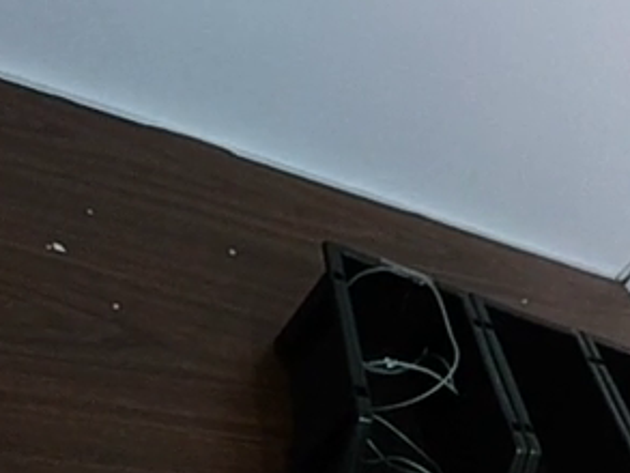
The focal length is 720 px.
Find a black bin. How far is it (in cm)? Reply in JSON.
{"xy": [463, 441], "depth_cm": 45.2}
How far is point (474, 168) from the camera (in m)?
0.780
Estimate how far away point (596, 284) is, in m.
0.901
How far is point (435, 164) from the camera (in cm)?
76.0
